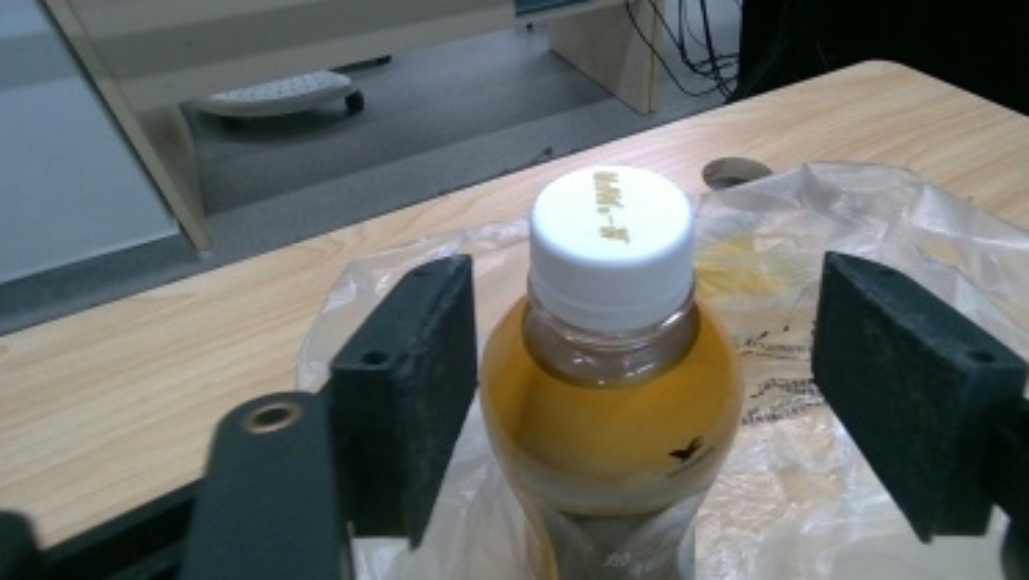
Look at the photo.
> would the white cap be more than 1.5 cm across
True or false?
True.
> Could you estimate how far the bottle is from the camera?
Approximately 11.2 cm.
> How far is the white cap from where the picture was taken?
Approximately 9.8 cm.
